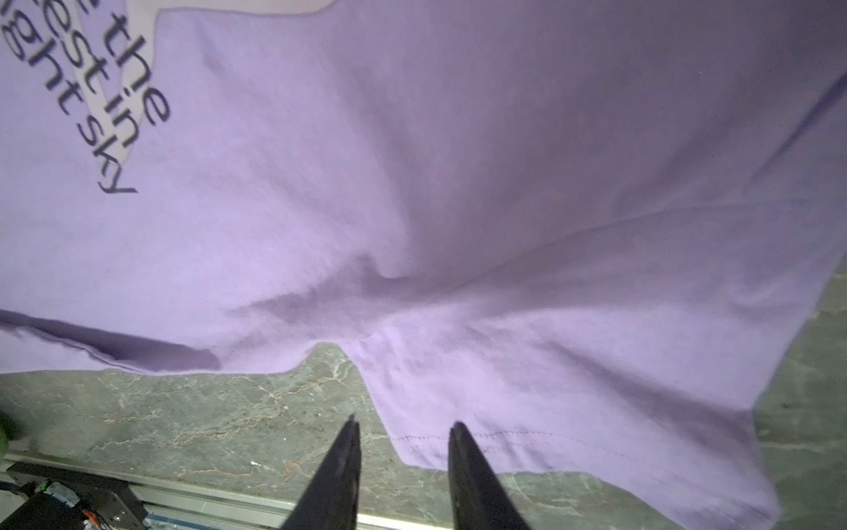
The forward distance from the fingertips along the gripper's axis to the purple t-shirt at (x=530, y=197) is 4.2 cm.
To center on the purple t-shirt at (x=530, y=197), the arm must translate right.
